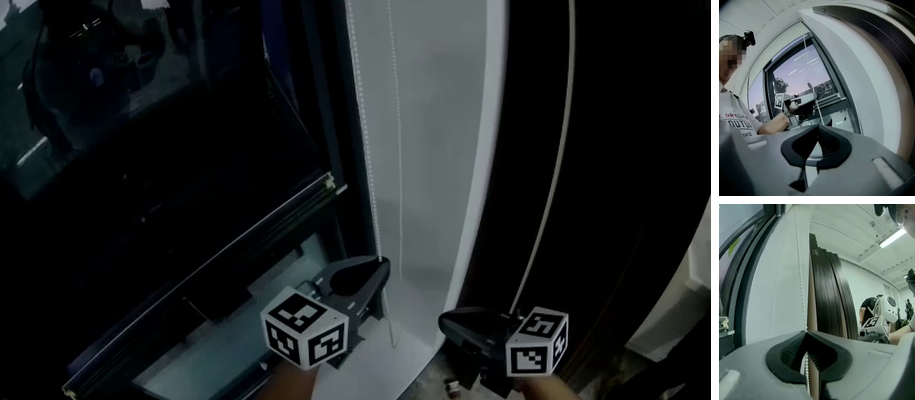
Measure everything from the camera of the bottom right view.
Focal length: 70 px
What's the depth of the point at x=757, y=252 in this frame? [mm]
Estimated at 202 millimetres.
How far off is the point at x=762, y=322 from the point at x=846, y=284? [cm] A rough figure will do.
Straight line: 67 centimetres.
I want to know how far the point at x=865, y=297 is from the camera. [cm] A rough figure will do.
211 centimetres from the camera.
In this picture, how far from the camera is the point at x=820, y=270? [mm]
Depth: 405 millimetres.
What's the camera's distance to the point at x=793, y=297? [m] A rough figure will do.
It's 0.27 metres away.
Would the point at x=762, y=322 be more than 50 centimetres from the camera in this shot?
No
